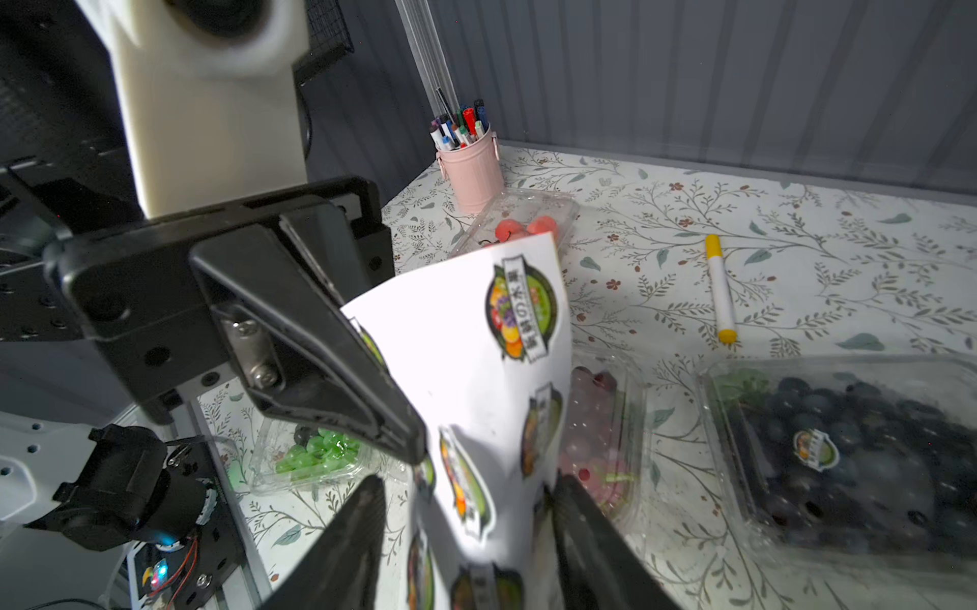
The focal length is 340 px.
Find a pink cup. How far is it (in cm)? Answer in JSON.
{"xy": [469, 166], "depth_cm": 54.8}
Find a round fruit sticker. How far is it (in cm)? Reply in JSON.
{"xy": [520, 299], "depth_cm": 7.0}
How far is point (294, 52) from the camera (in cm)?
9.1
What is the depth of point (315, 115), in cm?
64.3
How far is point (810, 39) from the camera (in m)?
0.382
